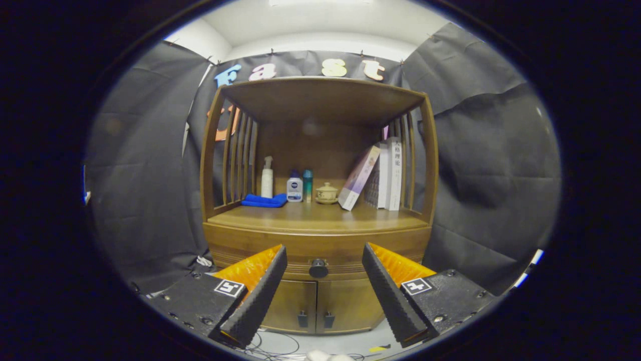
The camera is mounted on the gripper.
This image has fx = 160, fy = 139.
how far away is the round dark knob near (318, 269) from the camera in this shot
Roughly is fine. Roughly 27 cm from the viewpoint.
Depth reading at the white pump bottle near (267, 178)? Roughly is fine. That's 60 cm.
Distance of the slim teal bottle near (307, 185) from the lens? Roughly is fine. Around 64 cm.
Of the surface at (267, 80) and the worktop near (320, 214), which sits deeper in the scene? That's the worktop near (320, 214).
